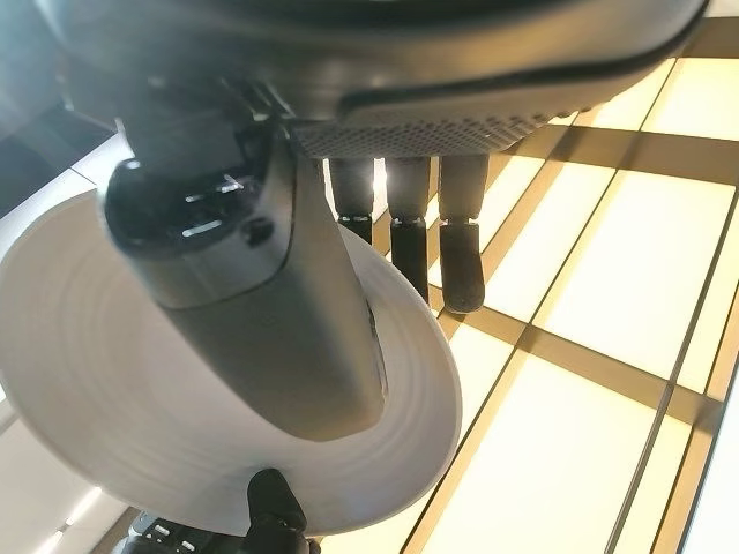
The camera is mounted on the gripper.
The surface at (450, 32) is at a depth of 4 centimeters.
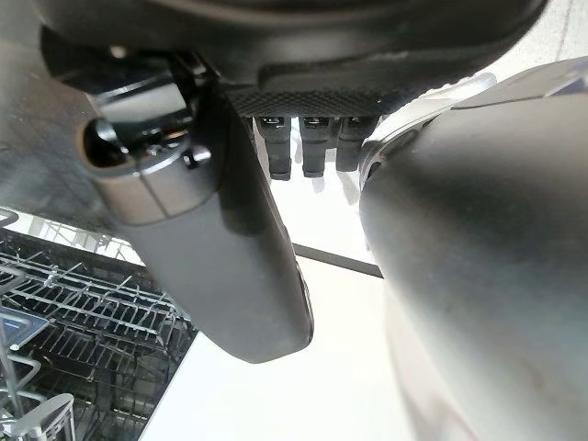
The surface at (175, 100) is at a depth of 4 centimeters.
